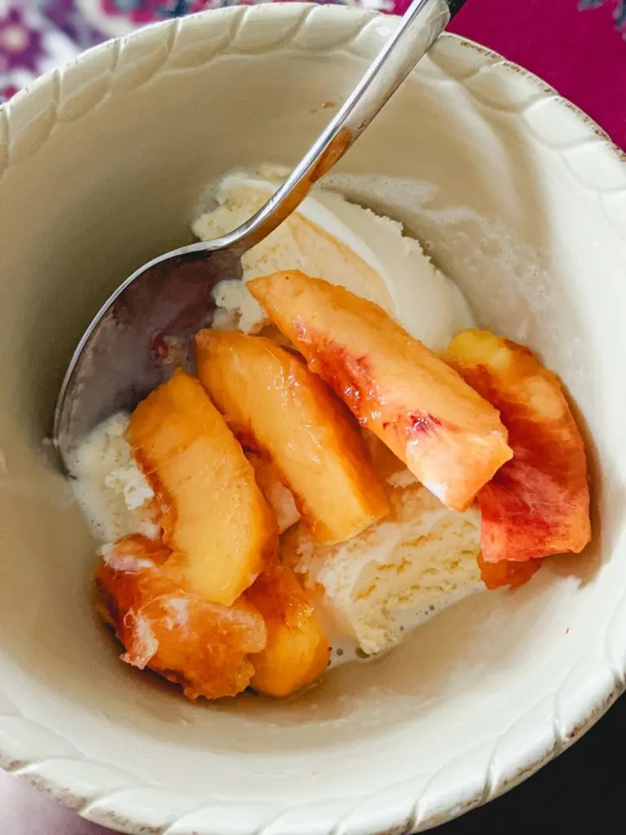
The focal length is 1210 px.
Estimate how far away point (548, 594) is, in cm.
21.9
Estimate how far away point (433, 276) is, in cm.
25.4
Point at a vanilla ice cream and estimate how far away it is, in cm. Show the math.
Pixel: (416, 518)
Opposite edges: (266, 170), (367, 651)
Size in the image = √((367 - 266)² + (651 - 170)²) = 491 px
Actual size ≈ 9.9 cm
Depth = focal length · actual size / size in the image = 1210 · 9.9 / 491 = 24.4 cm
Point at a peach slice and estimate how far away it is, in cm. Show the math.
Pixel: (392, 384)
Opposite edges: (270, 276), (490, 477)
Size in the image = √((490 - 270)² + (477 - 276)²) = 298 px
Actual size ≈ 5.4 cm
Depth = focal length · actual size / size in the image = 1210 · 5.4 / 298 = 21.9 cm
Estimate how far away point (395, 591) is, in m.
0.24
